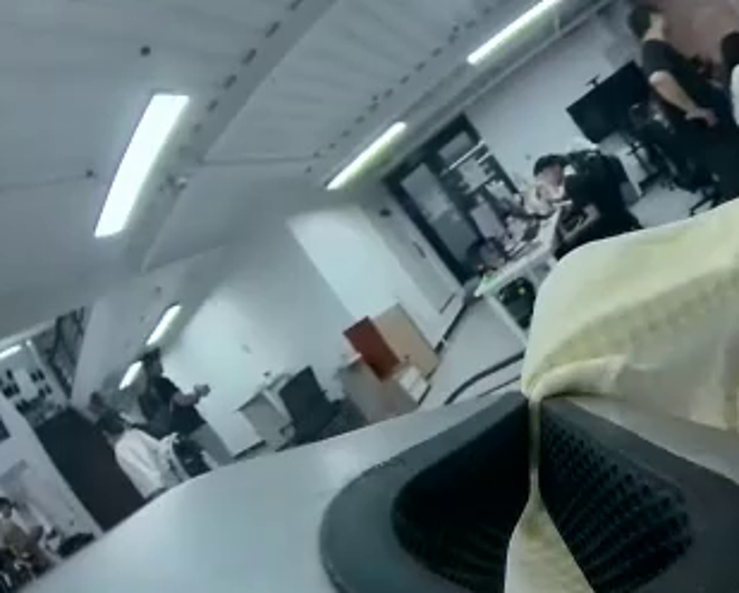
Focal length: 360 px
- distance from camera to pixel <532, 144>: 439.4 cm
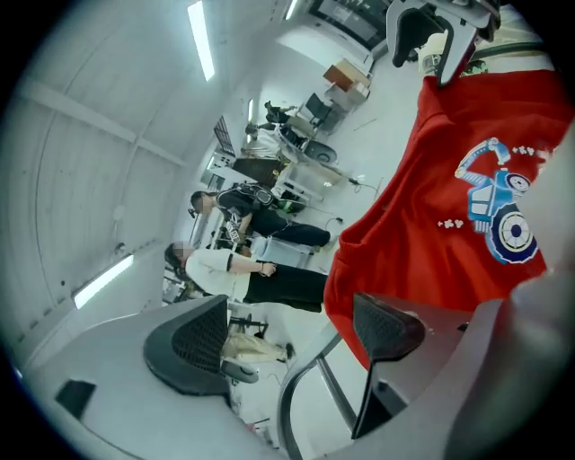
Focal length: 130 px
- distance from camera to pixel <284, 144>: 154.6 cm
